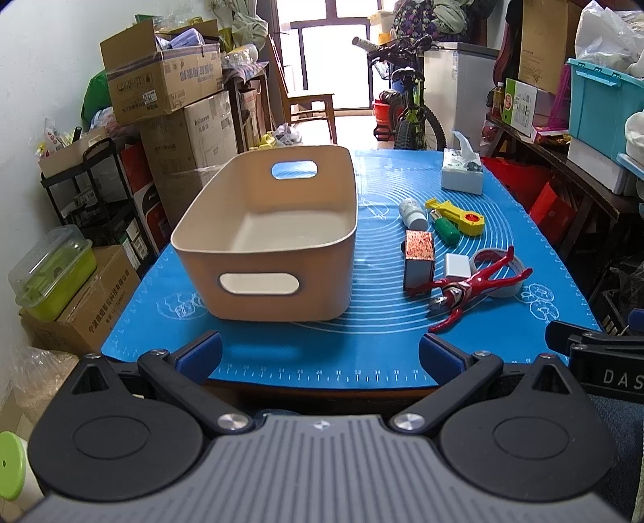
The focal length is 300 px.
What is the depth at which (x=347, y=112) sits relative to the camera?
9.652ft

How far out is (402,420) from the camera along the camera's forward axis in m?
0.059

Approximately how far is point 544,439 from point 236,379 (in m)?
0.290

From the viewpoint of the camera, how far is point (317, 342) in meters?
0.316

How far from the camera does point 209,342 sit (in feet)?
0.398

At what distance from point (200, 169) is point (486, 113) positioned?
1.441m

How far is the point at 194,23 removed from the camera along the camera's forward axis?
1.316m

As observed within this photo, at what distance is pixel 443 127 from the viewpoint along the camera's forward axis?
1592mm

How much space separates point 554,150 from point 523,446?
1171 millimetres

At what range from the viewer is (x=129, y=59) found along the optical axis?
66.7 cm

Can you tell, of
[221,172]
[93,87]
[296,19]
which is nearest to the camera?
[221,172]

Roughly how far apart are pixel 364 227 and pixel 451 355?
1.276ft

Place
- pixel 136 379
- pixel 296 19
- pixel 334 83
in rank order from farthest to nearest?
pixel 334 83, pixel 296 19, pixel 136 379

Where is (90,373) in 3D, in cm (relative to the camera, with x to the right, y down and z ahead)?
(-7.5, 3.5, 7.0)

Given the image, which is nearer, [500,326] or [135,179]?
[500,326]

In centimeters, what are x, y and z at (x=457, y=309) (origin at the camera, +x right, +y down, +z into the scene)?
(15.4, 5.3, 31.9)

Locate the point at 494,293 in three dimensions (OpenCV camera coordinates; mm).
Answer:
(216, 38, 337)

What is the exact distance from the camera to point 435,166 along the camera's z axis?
67.0cm

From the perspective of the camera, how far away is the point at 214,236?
0.394 meters

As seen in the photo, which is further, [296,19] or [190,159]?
[296,19]

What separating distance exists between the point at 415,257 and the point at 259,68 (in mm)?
1650

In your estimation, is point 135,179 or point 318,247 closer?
point 318,247

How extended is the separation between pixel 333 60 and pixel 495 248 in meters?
3.099
